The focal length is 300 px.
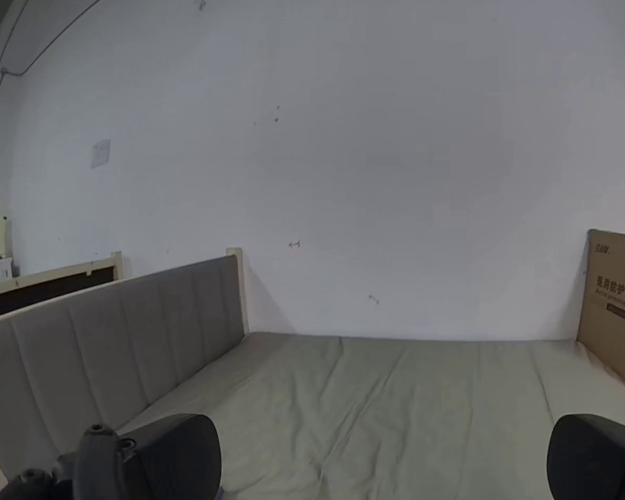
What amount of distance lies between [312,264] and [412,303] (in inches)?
17.38

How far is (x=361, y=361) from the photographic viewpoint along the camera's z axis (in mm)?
966

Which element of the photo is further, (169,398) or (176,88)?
(176,88)

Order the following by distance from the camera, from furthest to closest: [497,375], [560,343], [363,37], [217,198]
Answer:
[217,198] → [363,37] → [560,343] → [497,375]

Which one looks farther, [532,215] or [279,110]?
[279,110]

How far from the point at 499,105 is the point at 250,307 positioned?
1.371m

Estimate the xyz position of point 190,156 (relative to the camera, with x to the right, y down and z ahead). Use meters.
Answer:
(-0.617, -0.459, 1.394)

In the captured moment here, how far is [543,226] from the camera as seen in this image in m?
0.933

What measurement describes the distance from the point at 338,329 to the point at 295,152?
766 mm

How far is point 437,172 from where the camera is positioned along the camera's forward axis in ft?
3.467

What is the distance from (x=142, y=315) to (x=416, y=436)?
778 mm

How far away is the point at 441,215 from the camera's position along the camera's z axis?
1.066 meters

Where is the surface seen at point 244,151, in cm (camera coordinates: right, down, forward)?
(-31.8, -43.8, 130.1)

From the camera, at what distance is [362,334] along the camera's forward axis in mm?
1201

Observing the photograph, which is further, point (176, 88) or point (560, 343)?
point (176, 88)

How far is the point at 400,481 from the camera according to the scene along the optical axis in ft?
1.399

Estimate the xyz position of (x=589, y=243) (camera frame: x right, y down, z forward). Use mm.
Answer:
(1123, -60, 863)

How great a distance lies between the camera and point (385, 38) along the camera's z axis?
106.5 centimetres

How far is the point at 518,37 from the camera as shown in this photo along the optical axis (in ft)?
2.853

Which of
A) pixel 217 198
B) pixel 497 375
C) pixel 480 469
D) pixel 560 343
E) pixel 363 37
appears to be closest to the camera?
pixel 480 469

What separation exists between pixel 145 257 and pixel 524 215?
184.6 centimetres

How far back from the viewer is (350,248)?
119.0 centimetres

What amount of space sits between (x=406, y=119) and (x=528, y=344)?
103.8cm
